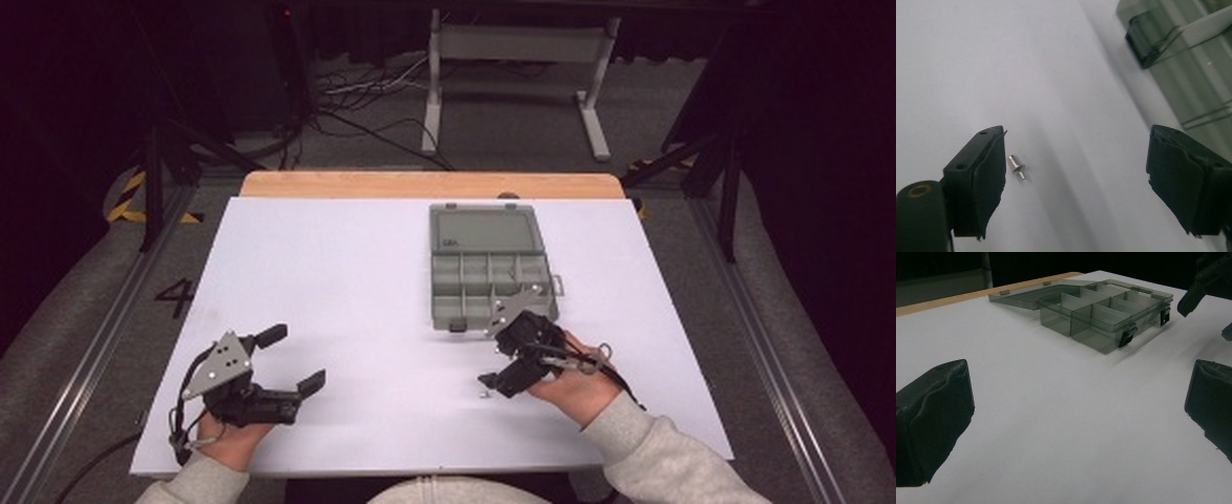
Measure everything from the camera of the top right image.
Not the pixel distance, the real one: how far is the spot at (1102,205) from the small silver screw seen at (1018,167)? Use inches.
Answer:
approximately 2.2 in
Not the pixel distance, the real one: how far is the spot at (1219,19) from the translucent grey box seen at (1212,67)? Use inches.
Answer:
approximately 1.5 in
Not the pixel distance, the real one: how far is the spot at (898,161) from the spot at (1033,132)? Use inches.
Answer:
approximately 3.4 in
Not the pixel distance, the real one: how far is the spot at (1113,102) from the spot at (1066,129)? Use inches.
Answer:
approximately 1.4 in
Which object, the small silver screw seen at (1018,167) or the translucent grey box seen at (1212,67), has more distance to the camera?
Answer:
the translucent grey box
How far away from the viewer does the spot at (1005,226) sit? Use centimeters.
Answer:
approximately 13.4 cm
